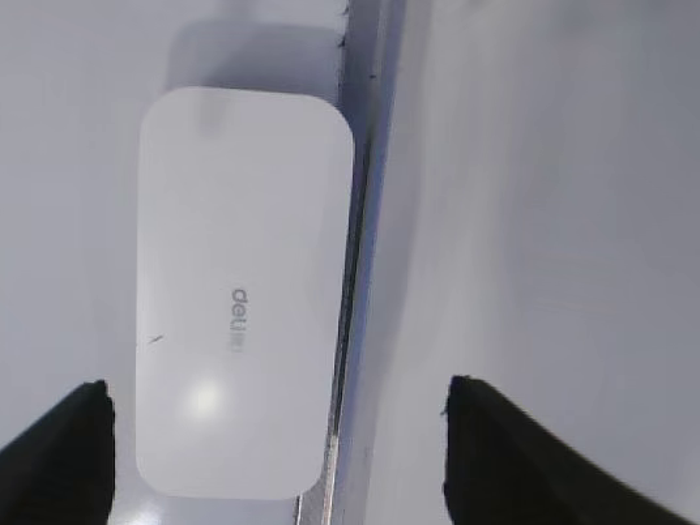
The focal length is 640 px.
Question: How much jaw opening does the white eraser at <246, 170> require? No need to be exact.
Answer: 7cm

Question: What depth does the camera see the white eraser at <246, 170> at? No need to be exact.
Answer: 20cm

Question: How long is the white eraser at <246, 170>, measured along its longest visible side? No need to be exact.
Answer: 14cm

